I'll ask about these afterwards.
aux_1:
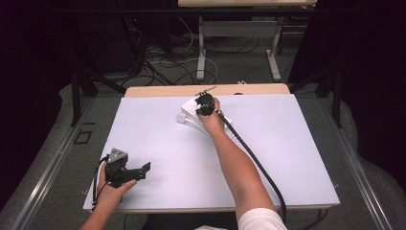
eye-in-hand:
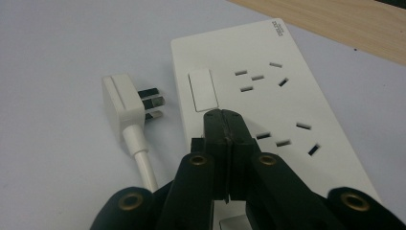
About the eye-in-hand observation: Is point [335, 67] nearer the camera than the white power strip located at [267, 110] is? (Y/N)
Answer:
N
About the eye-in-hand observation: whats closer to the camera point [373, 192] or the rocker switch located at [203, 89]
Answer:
point [373, 192]
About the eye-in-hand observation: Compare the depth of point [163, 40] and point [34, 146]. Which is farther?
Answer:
point [163, 40]
